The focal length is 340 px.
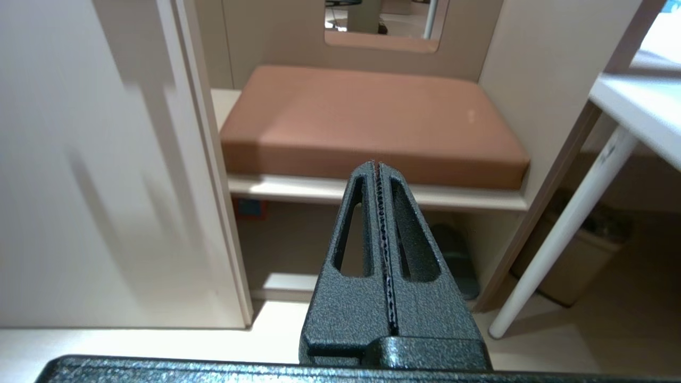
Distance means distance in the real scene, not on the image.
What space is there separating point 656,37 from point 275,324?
1.089m

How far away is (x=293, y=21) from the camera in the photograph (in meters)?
0.992

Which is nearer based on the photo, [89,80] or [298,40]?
[89,80]

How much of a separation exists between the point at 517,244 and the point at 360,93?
0.558 m

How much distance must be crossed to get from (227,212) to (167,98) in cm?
25.4

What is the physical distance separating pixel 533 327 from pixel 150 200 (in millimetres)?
1071

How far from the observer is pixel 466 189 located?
80.1 centimetres

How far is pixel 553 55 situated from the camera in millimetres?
696

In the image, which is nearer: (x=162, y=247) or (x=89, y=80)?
(x=89, y=80)

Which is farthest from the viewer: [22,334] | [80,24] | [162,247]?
[22,334]

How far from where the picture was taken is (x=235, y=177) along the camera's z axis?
0.778 meters

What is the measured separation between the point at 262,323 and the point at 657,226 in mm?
1603

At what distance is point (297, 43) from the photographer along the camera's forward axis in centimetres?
103.2

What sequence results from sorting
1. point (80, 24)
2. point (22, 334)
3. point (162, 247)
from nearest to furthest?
point (80, 24) < point (162, 247) < point (22, 334)

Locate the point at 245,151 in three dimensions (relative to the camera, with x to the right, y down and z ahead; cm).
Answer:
(-21.1, -9.1, 75.1)

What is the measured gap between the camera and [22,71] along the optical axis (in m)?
0.484

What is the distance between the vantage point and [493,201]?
2.542 ft

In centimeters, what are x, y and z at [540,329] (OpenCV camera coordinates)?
(58.7, 40.4, 100.5)

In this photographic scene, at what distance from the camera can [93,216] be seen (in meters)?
0.665

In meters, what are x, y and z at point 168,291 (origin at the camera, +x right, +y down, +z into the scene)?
(-0.419, 0.238, 0.826)

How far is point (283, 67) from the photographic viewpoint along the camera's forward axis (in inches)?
40.91

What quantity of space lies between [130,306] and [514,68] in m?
1.136

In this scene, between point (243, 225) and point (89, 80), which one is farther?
point (243, 225)
